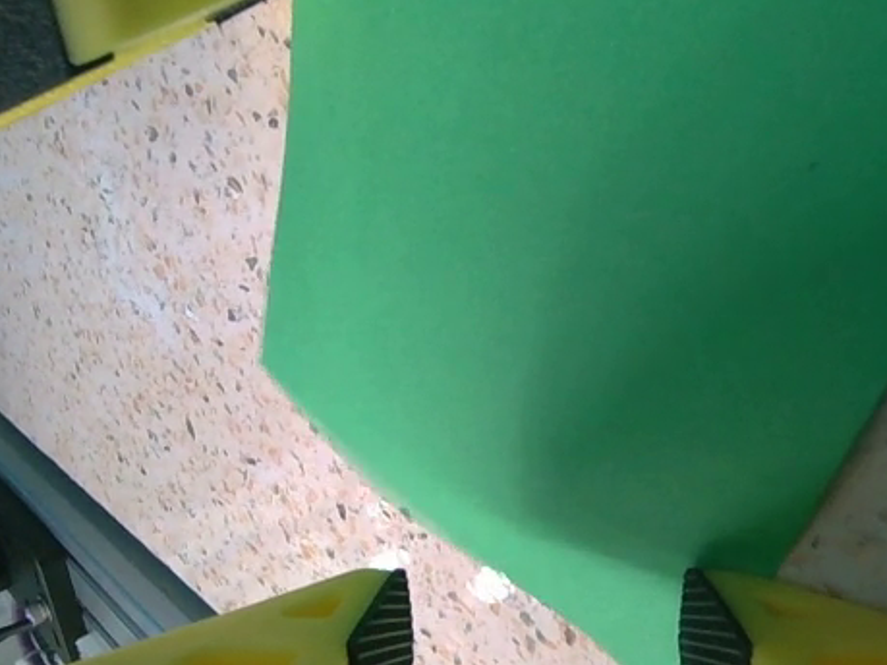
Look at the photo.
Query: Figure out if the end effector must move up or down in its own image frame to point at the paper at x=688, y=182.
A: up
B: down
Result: A: up
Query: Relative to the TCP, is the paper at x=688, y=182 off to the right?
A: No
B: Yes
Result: B: Yes
